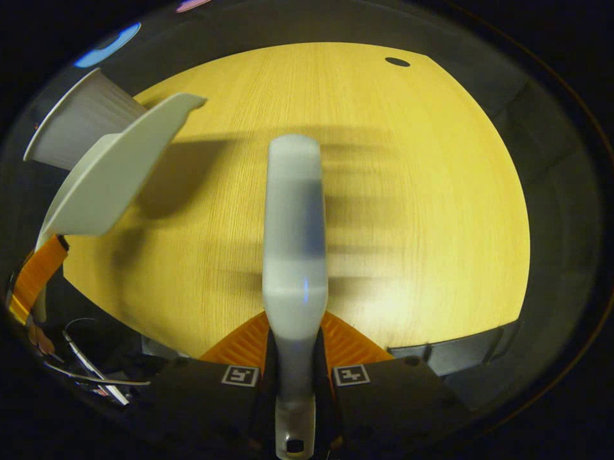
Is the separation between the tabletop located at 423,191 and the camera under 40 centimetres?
Yep
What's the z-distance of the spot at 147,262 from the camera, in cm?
Close to 19.2 centimetres.
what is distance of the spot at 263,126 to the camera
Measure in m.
Around 0.204 metres.
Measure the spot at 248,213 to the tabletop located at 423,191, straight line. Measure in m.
Straight line: 0.180 metres.
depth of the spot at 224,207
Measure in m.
Approximately 0.195 metres.
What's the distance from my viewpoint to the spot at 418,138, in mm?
191 millimetres from the camera.
